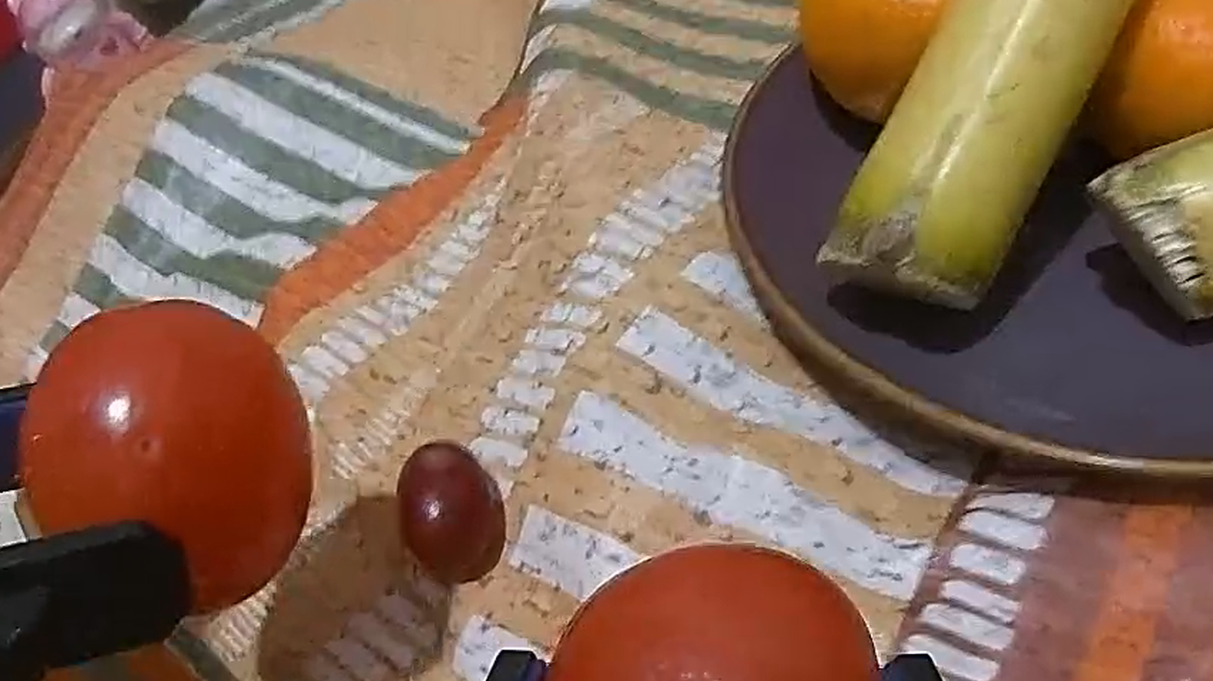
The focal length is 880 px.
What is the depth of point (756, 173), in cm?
20.0
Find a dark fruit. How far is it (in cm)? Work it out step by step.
Position in the image: (451, 502)
Edges: (451, 442), (451, 583)
Apparent span = 583 - 442 = 141 px
Real span ~ 2.7 cm
Depth = focal length * real span / apparent span = 880 * 2.7 / 141 = 16.9 cm
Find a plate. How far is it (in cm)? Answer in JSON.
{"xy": [1069, 366], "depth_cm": 15.9}
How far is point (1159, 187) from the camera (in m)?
0.143
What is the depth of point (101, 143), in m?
0.264
